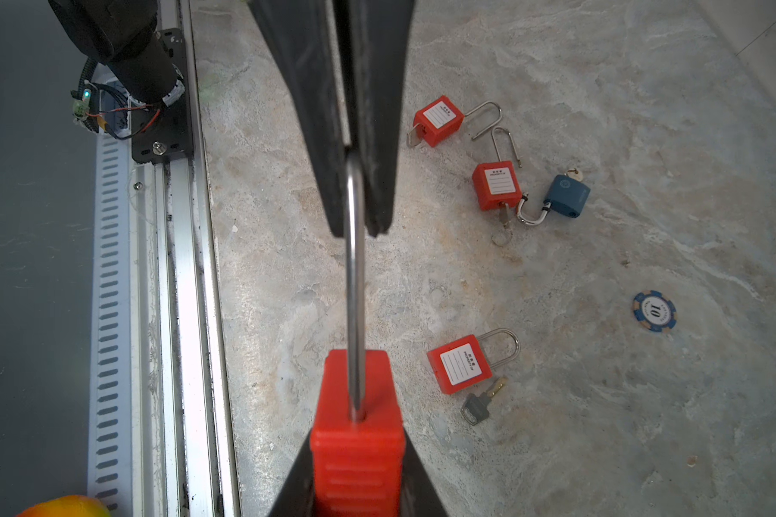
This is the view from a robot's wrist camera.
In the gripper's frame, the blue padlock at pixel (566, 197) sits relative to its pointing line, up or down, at 1.8 centimeters up.
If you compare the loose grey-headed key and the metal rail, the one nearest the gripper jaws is the loose grey-headed key.
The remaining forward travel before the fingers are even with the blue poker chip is 18.4 centimeters.
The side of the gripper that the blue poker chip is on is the right.
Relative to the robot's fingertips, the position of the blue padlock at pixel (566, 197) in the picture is higher.
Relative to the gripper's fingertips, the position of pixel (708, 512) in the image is lower.
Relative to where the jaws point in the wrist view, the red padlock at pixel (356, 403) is 3.3 centimeters up.
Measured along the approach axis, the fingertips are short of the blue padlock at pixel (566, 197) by 25.7 centimeters.
